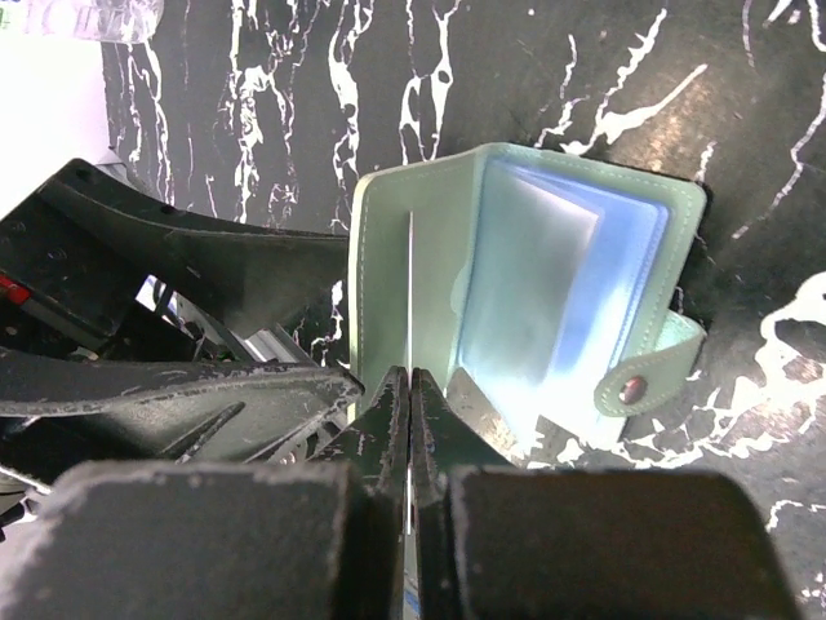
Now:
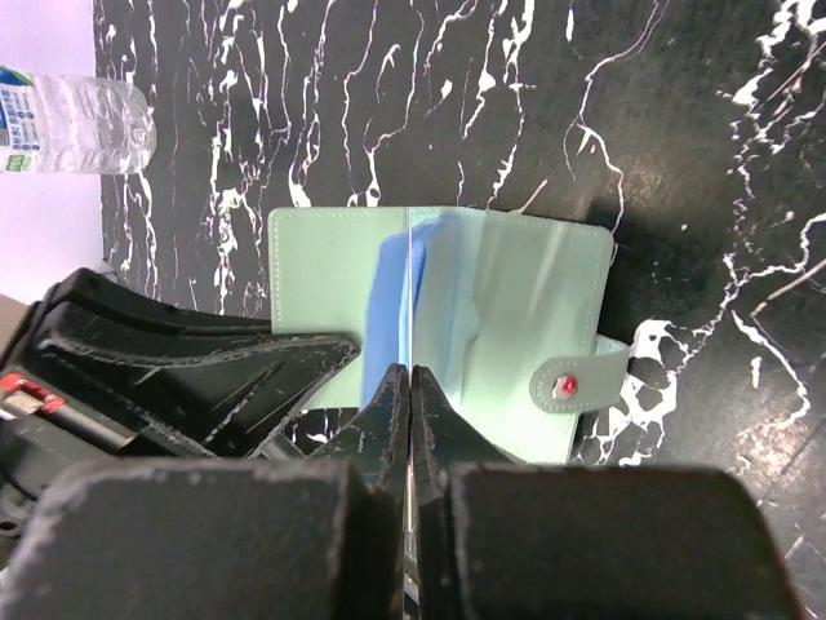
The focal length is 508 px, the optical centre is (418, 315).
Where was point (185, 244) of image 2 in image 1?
[201, 134]
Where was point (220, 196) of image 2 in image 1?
[242, 76]
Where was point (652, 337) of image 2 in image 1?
[824, 296]
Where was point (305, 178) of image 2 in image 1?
[351, 55]
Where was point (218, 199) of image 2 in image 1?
[240, 79]
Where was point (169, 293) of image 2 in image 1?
[183, 191]
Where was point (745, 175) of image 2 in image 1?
out of view
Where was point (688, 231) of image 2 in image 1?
out of view
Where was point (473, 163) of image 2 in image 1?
[592, 37]
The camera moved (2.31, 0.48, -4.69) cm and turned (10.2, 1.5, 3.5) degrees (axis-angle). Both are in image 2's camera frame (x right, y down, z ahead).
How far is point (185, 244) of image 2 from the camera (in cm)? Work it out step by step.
In image 1: (201, 134)
Lens distortion: small
With the camera's turn undone = (201, 134) rotated by (-10.2, -1.5, -3.5) degrees = (187, 243)
Disparity in x = 187 - 185 = 2 px, too small to triangulate
Depth: about 41.8 cm
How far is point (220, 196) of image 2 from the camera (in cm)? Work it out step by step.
In image 1: (242, 76)
Lens distortion: small
With the camera's turn undone = (242, 76) rotated by (-10.2, -1.5, -3.5) degrees = (227, 188)
Disparity in y = 188 - 196 = -8 px, too small to triangulate
Depth: about 36.7 cm
